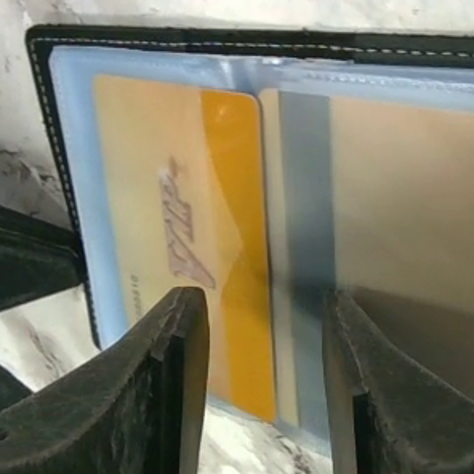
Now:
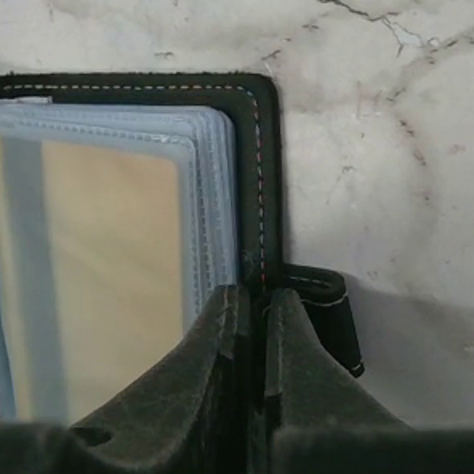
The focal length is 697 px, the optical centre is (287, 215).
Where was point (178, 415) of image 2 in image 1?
on the gripper
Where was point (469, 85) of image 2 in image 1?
out of view
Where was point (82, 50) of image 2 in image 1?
[287, 24]
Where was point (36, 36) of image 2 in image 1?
[237, 1]
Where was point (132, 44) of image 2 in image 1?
[346, 27]
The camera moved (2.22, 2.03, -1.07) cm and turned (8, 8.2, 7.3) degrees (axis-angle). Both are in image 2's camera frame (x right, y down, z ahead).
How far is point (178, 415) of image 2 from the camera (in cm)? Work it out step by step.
In image 1: it moves with the camera, so can't triangulate
Estimated depth ≈ 8.0 cm
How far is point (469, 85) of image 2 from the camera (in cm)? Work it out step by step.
In image 1: out of view, so can't triangulate
Estimated depth ≈ 12.6 cm
